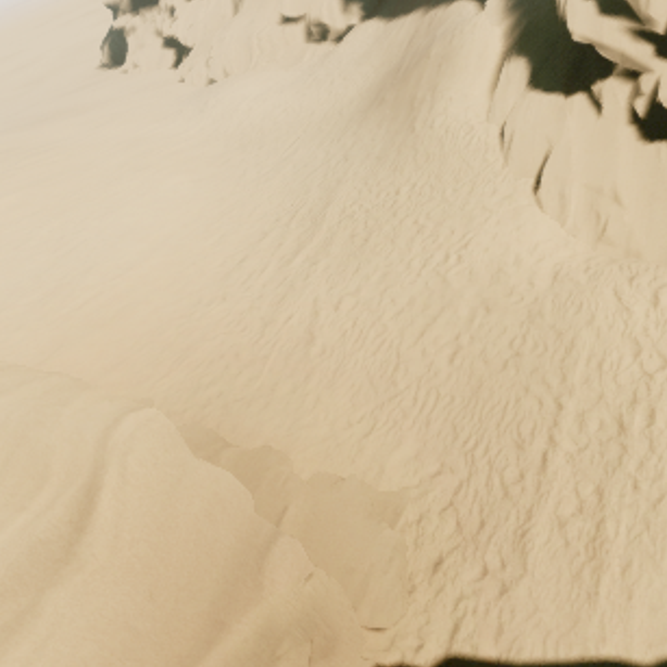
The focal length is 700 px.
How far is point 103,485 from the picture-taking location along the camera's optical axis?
373 inches

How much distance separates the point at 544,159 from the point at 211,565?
1290 centimetres

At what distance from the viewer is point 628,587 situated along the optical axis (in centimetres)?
981

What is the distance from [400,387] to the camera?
48.1 feet

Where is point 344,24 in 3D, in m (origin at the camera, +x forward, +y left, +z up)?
(35.68, -0.63, 16.21)

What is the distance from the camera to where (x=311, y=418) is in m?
14.9

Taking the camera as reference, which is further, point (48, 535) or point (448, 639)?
point (448, 639)

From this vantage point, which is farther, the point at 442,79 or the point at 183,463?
the point at 442,79

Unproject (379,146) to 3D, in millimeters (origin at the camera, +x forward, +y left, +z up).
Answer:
(22695, -1562, 6225)

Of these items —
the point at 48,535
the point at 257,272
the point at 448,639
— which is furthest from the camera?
the point at 257,272

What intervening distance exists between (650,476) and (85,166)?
84.3 feet

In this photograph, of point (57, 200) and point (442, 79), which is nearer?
point (442, 79)

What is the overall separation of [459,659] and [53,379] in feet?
24.0

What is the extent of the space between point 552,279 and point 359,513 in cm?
640

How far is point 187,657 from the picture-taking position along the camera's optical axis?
9.04m

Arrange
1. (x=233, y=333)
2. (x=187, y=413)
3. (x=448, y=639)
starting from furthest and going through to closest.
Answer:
(x=233, y=333), (x=187, y=413), (x=448, y=639)

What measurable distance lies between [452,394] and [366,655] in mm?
5130

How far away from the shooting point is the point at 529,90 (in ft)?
61.9

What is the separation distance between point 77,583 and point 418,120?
676 inches

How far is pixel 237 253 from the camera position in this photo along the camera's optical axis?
825 inches

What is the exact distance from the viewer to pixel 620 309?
1291 centimetres

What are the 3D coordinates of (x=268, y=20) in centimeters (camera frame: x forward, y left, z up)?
(3887, 357, 1769)

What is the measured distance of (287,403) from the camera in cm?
1533
